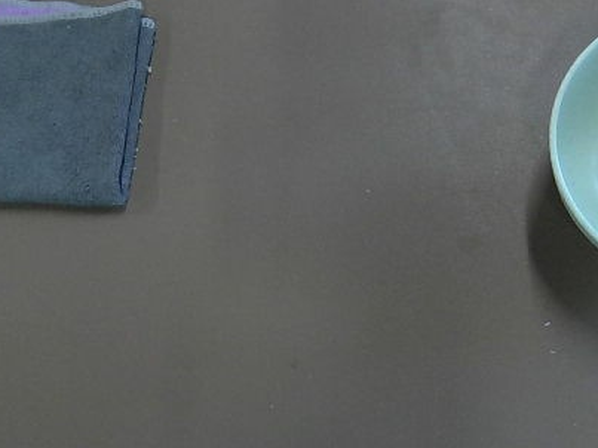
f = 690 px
Looking through the camera, pixel (x=284, y=22) is about 41.2 centimeters away.
distance from pixel (x=284, y=22) to pixel (x=456, y=119) is roughly 11.9 centimeters
Comparing pixel (x=549, y=430) with pixel (x=37, y=227), the nearer to the camera is pixel (x=549, y=430).
